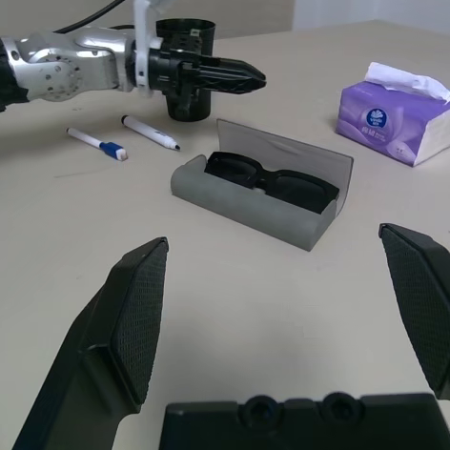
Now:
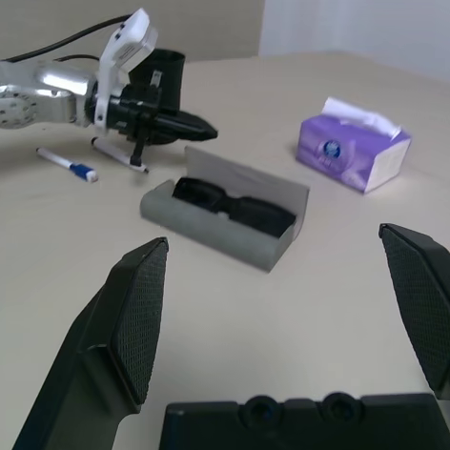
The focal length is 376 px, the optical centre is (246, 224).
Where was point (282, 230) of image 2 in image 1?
[324, 205]
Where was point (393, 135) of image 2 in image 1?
[447, 100]
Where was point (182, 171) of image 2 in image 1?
[215, 145]
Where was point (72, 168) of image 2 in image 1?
[102, 146]
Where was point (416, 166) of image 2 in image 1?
out of view
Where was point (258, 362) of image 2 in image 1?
[300, 349]
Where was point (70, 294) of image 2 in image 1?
[99, 274]
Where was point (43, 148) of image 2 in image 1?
[74, 128]
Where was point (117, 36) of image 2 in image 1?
out of view
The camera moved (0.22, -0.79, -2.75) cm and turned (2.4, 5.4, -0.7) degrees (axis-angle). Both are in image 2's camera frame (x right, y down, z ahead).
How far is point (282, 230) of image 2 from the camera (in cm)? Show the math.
In image 1: (324, 205)
Lens distortion: small
Corrected for the turn = (324, 205) rotated by (-2.4, -5.4, 0.7) degrees = (288, 222)
Parallax in y = 222 - 230 = -8 px, too small to triangulate
Depth by eye ~ 37.7 cm
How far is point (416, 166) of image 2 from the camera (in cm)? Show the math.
In image 1: out of view, so can't triangulate
Depth by eye ~ 57.0 cm
